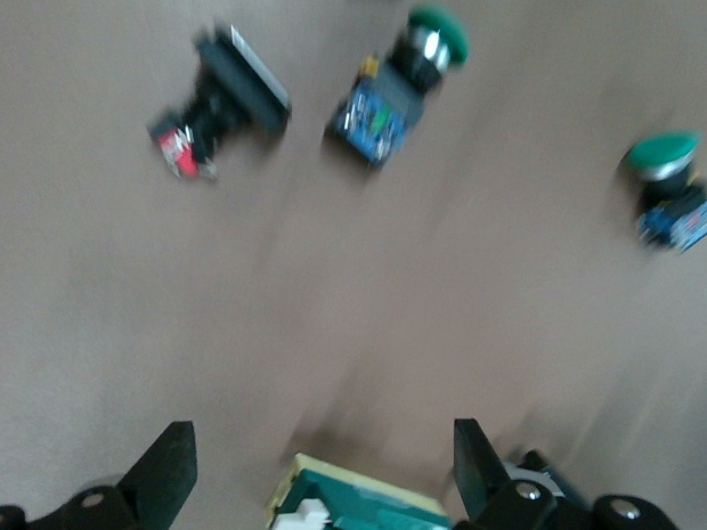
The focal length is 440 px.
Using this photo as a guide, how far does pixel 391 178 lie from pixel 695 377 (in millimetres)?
338

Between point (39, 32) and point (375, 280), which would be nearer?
point (39, 32)

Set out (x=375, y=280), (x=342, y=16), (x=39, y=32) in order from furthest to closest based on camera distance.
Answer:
(x=375, y=280)
(x=342, y=16)
(x=39, y=32)

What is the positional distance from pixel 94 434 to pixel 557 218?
31.5 centimetres

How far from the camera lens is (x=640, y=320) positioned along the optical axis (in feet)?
1.139

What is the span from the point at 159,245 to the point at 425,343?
173mm

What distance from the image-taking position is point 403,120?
22.3cm

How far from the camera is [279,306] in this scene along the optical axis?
256 millimetres

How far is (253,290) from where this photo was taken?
0.818 ft

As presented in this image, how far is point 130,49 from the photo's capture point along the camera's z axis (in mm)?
208

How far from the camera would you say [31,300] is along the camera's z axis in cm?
21.7

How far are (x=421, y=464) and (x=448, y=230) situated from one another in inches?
6.56

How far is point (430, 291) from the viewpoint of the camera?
284mm

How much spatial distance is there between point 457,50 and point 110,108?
174mm

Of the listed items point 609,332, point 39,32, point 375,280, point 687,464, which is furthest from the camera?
point 687,464

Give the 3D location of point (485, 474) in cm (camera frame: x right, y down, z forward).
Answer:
(3.4, 5.5, 11.4)

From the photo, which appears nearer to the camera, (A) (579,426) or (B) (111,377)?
(B) (111,377)

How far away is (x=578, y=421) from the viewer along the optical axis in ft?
1.147

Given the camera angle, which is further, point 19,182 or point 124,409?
point 124,409

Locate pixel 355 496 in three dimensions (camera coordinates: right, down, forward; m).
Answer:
(0.001, 0.141, 0.267)

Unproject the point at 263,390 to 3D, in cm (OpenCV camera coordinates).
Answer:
(-5.3, 7.5, 26.3)

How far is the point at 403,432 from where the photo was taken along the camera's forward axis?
0.300 metres

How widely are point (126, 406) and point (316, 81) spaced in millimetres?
205
